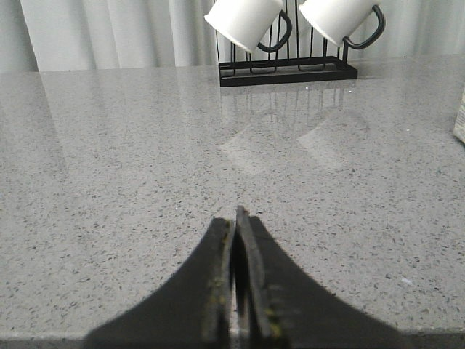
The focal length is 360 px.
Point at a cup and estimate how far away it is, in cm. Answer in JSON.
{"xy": [243, 21], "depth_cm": 50.7}
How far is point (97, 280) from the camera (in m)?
0.21
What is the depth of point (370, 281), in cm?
19.8
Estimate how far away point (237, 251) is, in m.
0.11
